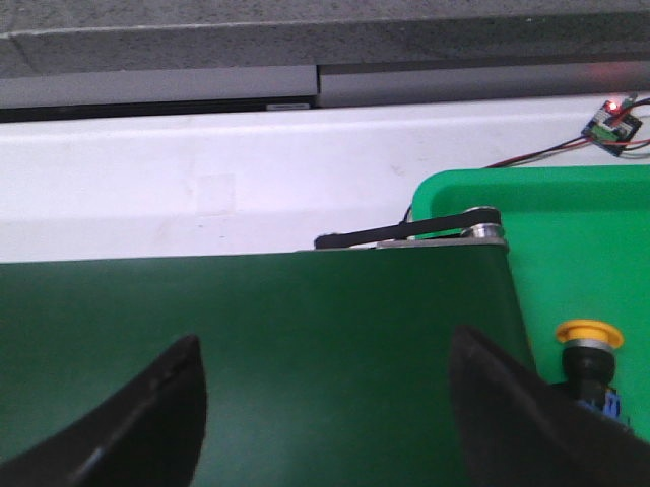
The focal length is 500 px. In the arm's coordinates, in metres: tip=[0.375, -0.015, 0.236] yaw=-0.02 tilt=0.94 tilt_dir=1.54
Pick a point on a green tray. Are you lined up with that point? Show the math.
Green tray: pixel (576, 222)
Going straight down, the gripper lands at: (331, 469)
Offset right in the picture ≈ 0.191 m
Offset up in the picture ≈ 0.177 m
Picture right, in the arm's axes = (cos(yaw), sin(yaw)) = (cos(-0.02), sin(-0.02)) = (1.000, -0.020)
Picture up, in the arm's axes = (-sin(yaw), cos(yaw)) = (0.020, 1.000)
Move = offset right × picture right + offset up × picture up = 0.191 × (1.000, -0.020) + 0.177 × (0.020, 1.000) = (0.195, 0.173) m
Goal = tip + move = (0.375, -0.015) + (0.195, 0.173) = (0.570, 0.158) m
Length of the move = √(0.195² + 0.173²) = 0.261 m
Lined up (within 0.02 m)? 0.261 ≥ 0.02, so no
